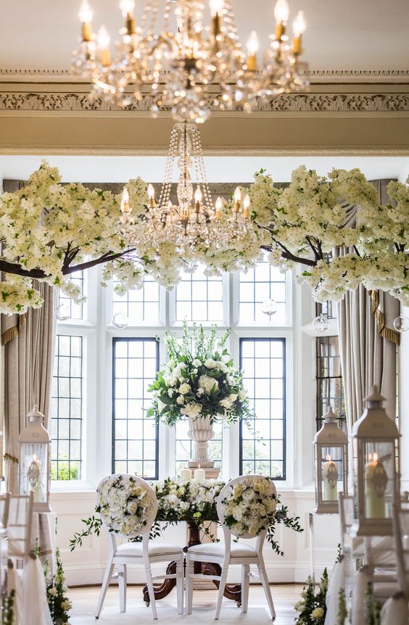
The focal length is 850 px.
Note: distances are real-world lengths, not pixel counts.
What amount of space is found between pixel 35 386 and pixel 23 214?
322 centimetres

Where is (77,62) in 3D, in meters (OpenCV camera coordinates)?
(-0.56, -1.11, 3.79)

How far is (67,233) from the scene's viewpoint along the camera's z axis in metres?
6.09

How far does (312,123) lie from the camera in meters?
7.68

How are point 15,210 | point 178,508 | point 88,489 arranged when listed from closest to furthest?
point 15,210 → point 178,508 → point 88,489

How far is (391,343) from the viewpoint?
8.63 m

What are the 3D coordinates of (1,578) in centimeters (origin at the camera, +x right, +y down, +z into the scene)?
(-108, 142, 454)

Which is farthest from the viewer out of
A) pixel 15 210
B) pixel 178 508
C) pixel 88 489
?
pixel 88 489

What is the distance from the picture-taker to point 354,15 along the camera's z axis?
6.33 meters

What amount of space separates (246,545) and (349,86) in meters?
4.18

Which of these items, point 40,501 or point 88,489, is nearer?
point 40,501

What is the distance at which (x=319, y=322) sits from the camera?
7.61m

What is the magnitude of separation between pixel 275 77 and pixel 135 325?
6199mm

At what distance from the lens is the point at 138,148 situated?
766cm

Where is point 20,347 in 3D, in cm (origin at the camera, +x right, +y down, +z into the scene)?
(-188, 36, 870)

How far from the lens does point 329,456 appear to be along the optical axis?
21.5 feet

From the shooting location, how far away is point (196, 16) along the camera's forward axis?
156 inches

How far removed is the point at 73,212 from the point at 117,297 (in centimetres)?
389

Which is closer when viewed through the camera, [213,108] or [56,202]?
[56,202]

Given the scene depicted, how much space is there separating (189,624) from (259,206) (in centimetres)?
349

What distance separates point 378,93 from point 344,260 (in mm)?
2090

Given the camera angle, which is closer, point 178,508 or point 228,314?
point 178,508

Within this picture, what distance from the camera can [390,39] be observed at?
266 inches
